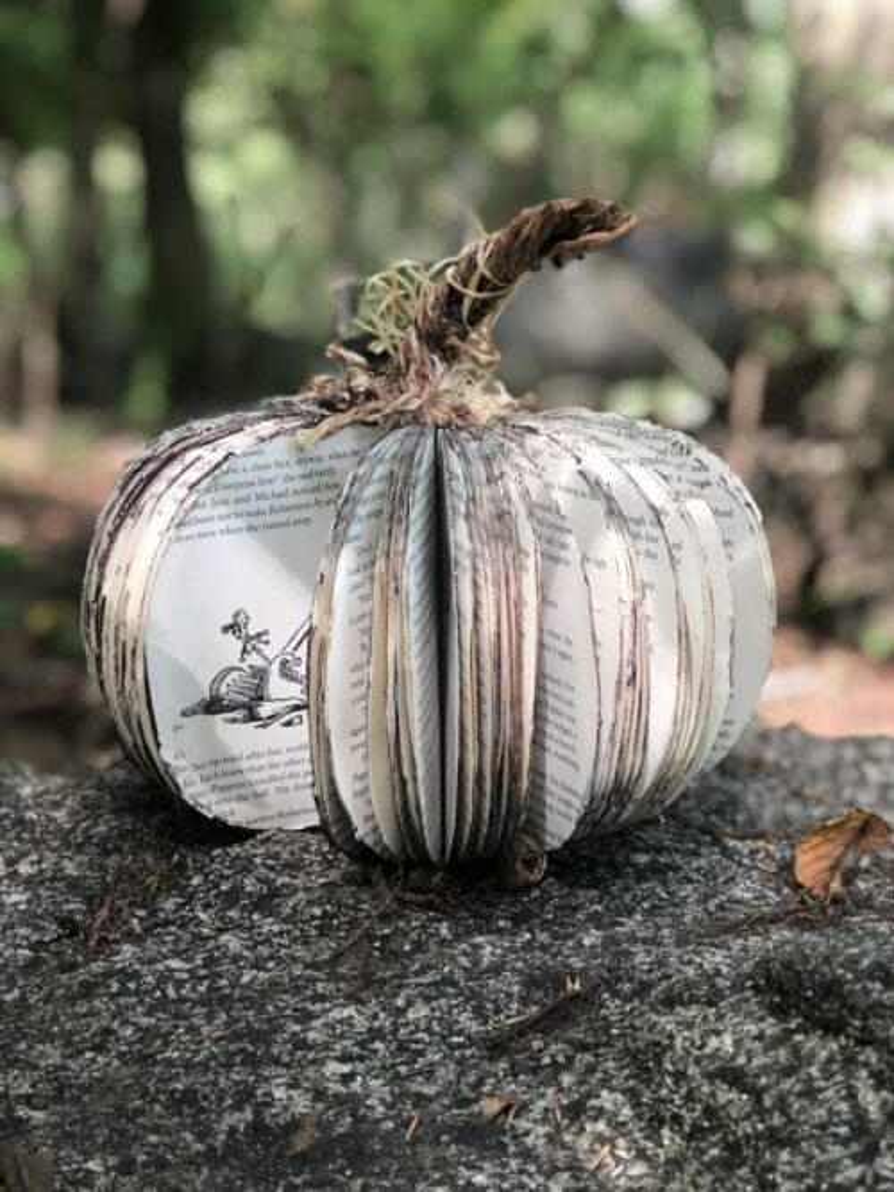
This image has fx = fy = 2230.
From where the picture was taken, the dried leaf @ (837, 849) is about 58.3 cm away.
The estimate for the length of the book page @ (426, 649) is 10.4 cm.
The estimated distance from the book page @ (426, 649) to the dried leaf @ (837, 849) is 12.7 cm.
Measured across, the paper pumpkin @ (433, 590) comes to 17.1 cm.
